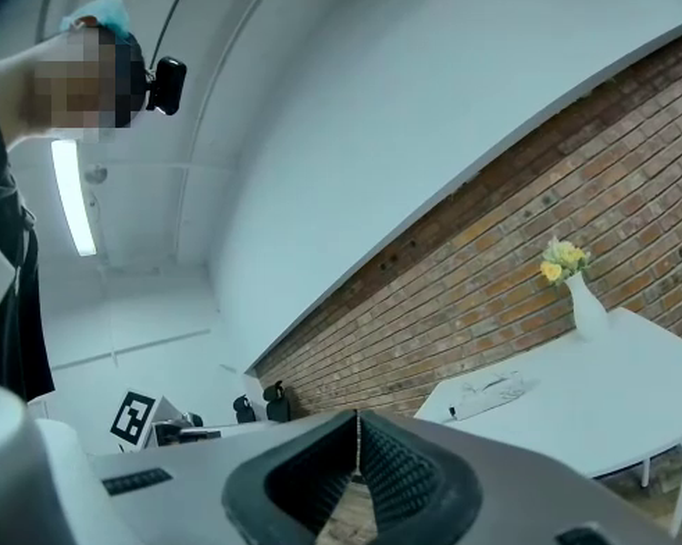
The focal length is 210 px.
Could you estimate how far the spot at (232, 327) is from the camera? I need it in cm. 238.7 centimeters.
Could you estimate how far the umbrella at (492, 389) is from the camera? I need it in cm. 40.2 centimeters.
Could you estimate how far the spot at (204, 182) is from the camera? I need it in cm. 198.2 centimeters.
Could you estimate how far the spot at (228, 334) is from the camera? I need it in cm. 256.6 centimeters.
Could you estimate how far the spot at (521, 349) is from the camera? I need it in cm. 58.4 centimeters.
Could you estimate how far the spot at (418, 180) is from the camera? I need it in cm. 74.2 centimeters.
